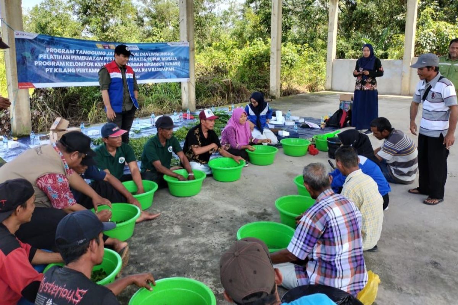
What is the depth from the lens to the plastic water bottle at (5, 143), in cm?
575.8
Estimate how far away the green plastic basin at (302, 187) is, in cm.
393.9
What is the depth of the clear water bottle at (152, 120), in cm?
777.0
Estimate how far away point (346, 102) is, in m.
7.94
